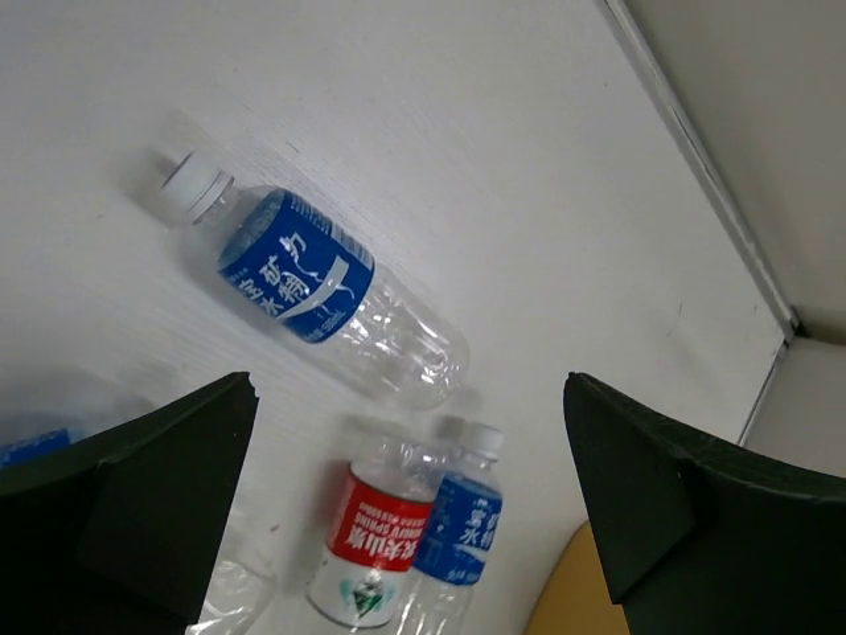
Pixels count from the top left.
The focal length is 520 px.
need width of the bottle at (304,271)
Answer:
A grasp on the bottle at (304,271) requires a jaw opening of about 0.063 metres.
What's the distance to the bottle at (304,271) from the camera position?
Answer:
The photo places the bottle at (304,271) at a depth of 0.272 metres.
